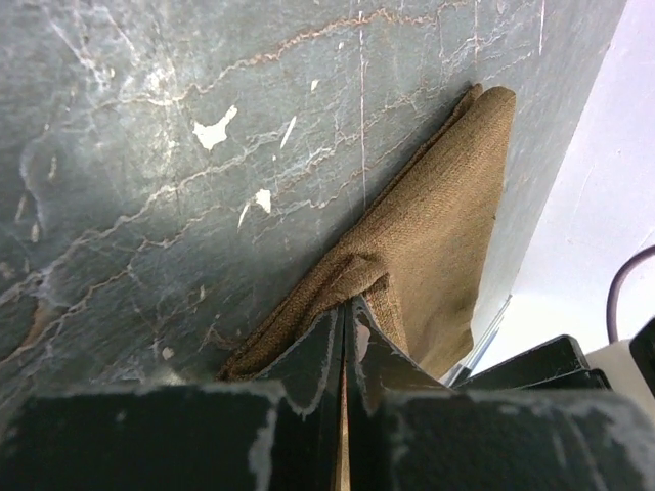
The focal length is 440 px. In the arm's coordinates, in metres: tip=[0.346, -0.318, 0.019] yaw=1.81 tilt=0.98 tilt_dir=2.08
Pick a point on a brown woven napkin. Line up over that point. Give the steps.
Brown woven napkin: pixel (407, 260)
Where the gripper would land: (321, 290)
Offset right in the picture ~ 0.039 m
Offset up in the picture ~ -0.005 m (measured parallel to the ground, though from here the point appears above the landing spot)
Picture right, in the arm's axes = (cos(yaw), sin(yaw)) = (cos(1.81), sin(1.81)) = (-0.237, 0.972)
Picture up, in the arm's axes = (-sin(yaw), cos(yaw)) = (-0.972, -0.237)
Move = offset right * picture right + offset up * picture up = 0.039 * (-0.237, 0.972) + (-0.005) * (-0.972, -0.237) = (-0.004, 0.039) m
New position = tip + move = (0.346, -0.318) + (-0.004, 0.039) = (0.342, -0.279) m
Distance to move = sqrt((-0.004)**2 + 0.039**2) = 0.039 m
Lined up to begin with (within 0.02 m)? 0.039 >= 0.02, so no
